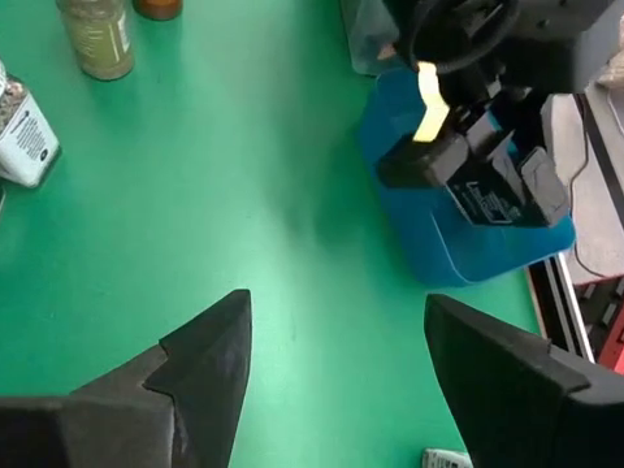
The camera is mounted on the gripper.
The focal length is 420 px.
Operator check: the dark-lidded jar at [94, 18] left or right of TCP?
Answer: Confirmed: left.
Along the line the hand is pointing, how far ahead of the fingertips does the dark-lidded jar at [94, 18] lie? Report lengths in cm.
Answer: Roughly 23 centimeters.
